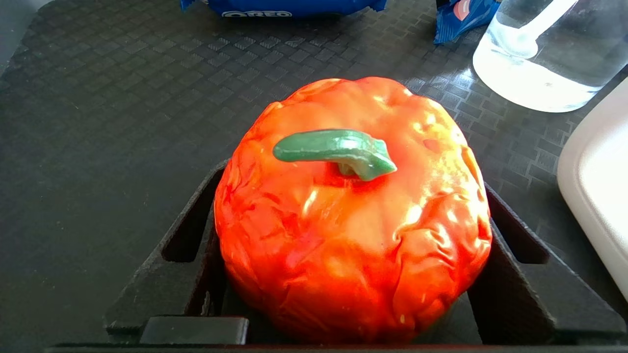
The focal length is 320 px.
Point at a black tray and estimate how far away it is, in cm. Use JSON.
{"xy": [528, 307], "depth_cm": 6.8}
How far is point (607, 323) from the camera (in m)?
0.062
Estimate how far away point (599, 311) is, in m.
0.064
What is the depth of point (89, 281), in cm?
10.5
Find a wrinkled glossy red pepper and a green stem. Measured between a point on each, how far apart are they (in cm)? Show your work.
Wrinkled glossy red pepper: at (354, 229), depth ~ 6.7 cm
Green stem: at (343, 146), depth ~ 6.6 cm
Difference in the image plane ~ 1.8 cm
Depth difference = 6.7 - 6.6 = 0.1 cm
Straight-line distance = sqrt(difference in the image plane**2 + depth difference**2) = sqrt(1.8**2 + 0.1**2) = 1.8 cm
